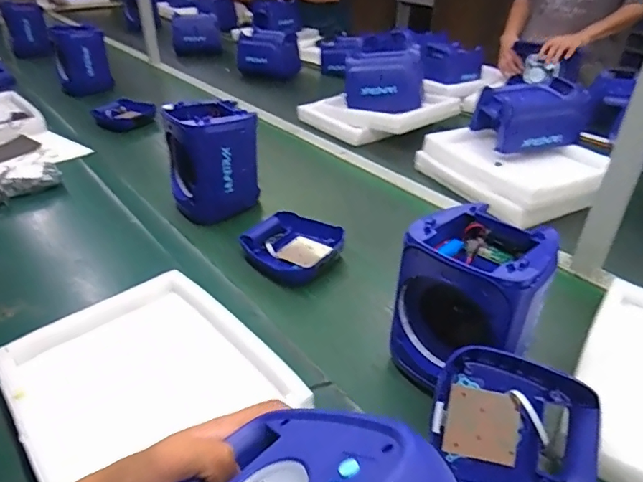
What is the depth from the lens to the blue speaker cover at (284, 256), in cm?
92.0
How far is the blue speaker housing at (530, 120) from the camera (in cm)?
119.0
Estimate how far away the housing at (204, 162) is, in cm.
102.9
